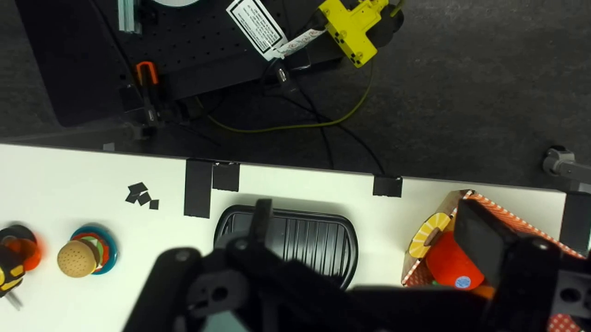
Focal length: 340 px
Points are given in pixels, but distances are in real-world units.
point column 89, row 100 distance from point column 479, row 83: 131.3 centimetres
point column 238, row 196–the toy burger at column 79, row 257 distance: 29.5 centimetres
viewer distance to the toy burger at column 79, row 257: 59.6 centimetres
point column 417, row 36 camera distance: 131.3 centimetres
